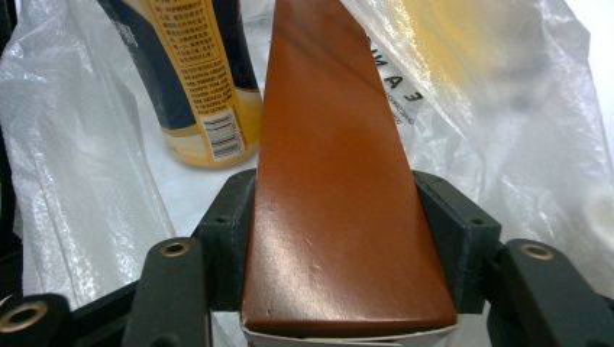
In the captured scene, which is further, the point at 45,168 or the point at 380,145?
the point at 45,168

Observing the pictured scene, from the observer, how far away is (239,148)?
169 mm

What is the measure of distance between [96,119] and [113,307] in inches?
6.74

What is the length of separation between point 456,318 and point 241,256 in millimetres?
49

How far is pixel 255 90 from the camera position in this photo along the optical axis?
163mm

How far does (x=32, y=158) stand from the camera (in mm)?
177

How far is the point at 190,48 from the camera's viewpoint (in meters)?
0.119

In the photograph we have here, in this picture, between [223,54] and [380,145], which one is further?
[223,54]

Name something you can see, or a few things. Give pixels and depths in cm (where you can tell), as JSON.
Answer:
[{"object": "plastic bag", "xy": [507, 93]}, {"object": "bottle", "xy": [196, 71], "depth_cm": 12.8}, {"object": "box", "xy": [326, 145], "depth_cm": 9.9}]

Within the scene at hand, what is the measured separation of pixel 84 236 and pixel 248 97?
0.339 ft

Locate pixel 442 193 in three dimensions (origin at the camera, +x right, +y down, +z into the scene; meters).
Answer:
(0.036, 0.005, 0.084)

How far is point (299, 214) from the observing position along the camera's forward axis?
82mm

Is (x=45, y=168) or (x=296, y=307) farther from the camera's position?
(x=45, y=168)

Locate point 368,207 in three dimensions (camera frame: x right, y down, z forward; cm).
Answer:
(1.7, 0.9, 8.5)

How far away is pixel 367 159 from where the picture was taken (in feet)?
0.316

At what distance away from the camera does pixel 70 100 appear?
0.203 m

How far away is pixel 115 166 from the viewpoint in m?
0.174

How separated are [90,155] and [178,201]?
6.4 centimetres
